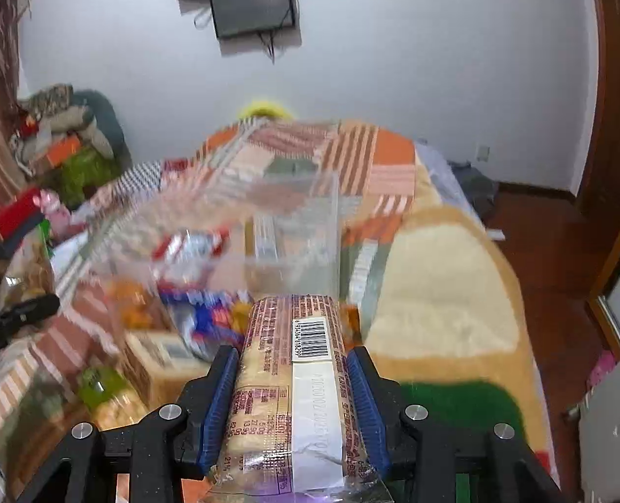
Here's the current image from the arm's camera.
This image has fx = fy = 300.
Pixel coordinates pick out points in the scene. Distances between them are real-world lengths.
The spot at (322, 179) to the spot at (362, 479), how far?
31.6cm
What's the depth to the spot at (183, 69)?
133.1cm
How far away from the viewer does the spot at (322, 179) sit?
34.6cm
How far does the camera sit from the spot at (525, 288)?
105.1cm
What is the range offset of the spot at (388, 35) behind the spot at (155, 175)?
16.6cm
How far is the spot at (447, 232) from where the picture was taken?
31.7cm
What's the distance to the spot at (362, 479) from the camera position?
6.6cm
